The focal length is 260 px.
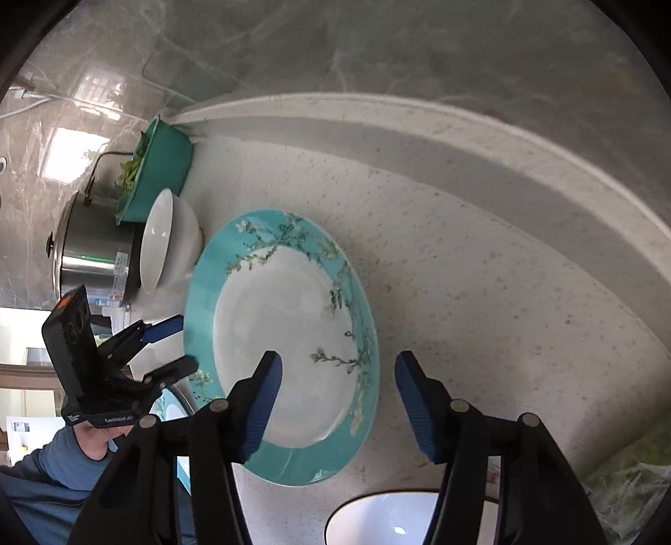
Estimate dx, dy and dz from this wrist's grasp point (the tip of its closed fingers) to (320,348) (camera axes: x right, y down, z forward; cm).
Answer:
(-1.1, 0.6, 4.6)

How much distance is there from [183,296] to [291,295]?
0.19 metres

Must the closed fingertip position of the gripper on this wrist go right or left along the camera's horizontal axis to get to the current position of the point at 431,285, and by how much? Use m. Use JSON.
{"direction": "right", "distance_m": 0.054}

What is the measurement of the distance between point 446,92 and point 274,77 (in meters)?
0.10

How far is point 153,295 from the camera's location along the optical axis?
1.242ft

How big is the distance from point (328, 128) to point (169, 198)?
233 millimetres

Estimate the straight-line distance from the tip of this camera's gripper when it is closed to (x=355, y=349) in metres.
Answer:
0.03

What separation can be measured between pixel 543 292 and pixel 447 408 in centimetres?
8.8

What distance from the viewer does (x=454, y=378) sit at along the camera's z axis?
12.6 cm

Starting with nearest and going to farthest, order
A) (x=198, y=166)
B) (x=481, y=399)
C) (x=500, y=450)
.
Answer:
(x=500, y=450), (x=481, y=399), (x=198, y=166)

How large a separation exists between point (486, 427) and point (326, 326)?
0.13 meters

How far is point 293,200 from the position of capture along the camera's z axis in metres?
0.20

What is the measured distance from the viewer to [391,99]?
9.1 centimetres

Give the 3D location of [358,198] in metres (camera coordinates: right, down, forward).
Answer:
(0.016, -0.062, 0.170)

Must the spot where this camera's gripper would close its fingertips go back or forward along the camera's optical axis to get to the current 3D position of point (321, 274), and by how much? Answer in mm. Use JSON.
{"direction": "forward", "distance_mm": 49}

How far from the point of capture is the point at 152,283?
0.785 ft

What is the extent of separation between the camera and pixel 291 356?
189mm

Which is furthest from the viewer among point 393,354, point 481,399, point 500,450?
point 393,354

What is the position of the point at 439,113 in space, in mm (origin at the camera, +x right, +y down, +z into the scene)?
(43, -73, 83)

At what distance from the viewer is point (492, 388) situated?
0.11m

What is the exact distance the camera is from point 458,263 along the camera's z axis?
132 millimetres

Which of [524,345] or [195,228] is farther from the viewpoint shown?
[195,228]

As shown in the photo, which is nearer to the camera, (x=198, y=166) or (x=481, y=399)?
(x=481, y=399)

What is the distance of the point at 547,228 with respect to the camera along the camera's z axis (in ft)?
0.30

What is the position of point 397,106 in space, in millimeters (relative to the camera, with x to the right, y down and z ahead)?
(28, -82, 93)

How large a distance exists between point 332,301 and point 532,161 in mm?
142

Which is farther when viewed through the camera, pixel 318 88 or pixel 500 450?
pixel 318 88
